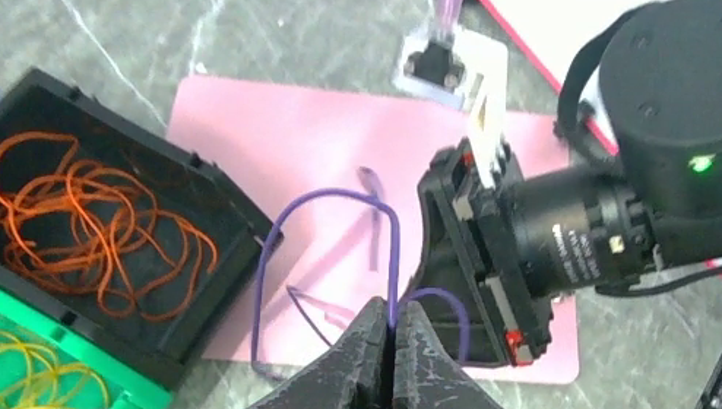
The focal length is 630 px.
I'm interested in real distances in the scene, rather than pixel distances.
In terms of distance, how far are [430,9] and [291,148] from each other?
181mm

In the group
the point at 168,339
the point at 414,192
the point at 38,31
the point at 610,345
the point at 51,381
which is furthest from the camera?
the point at 38,31

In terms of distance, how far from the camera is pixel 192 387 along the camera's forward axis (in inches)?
16.28

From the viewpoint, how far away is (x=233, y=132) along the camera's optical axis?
493 millimetres

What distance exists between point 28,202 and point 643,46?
37.2 cm

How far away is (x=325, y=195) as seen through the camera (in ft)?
1.546

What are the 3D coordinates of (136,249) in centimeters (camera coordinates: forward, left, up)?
(44.8, 15.3, -3.1)

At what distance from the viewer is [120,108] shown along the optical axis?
1.633ft

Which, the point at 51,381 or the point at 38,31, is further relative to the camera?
the point at 38,31

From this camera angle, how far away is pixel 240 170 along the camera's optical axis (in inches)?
18.88

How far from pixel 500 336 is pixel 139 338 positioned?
0.246 meters

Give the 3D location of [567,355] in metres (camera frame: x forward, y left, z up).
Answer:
(0.425, -0.145, -0.106)

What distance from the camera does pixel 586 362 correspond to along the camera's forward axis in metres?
0.427

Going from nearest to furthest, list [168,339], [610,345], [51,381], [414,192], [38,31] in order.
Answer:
[168,339], [51,381], [610,345], [414,192], [38,31]

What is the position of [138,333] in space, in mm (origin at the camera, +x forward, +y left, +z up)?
(420, 143, -84)

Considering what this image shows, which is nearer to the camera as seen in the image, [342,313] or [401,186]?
[342,313]

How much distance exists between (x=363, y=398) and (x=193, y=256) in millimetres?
377

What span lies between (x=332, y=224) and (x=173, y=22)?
219 millimetres

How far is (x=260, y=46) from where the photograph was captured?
528mm

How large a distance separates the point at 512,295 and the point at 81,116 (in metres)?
0.295

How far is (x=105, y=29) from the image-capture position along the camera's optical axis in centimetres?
52.7

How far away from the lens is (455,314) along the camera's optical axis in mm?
298

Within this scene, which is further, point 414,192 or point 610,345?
point 414,192
